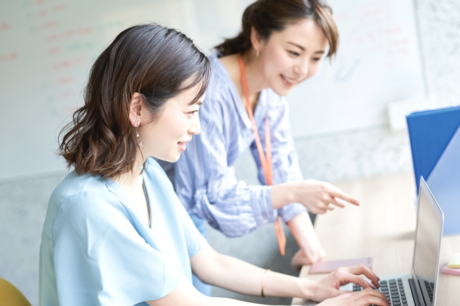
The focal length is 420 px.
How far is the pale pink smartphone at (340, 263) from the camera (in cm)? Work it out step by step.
Edge pixels: (310, 268), (373, 262)
Actual size across the view: about 16.0 cm
Apparent size = sqrt((373 - 310)^2 + (268 - 262)^2) = 63 px
Distance from the camera = focal length * actual size / apparent size = 420 * 16.0 / 63 = 106.7 cm
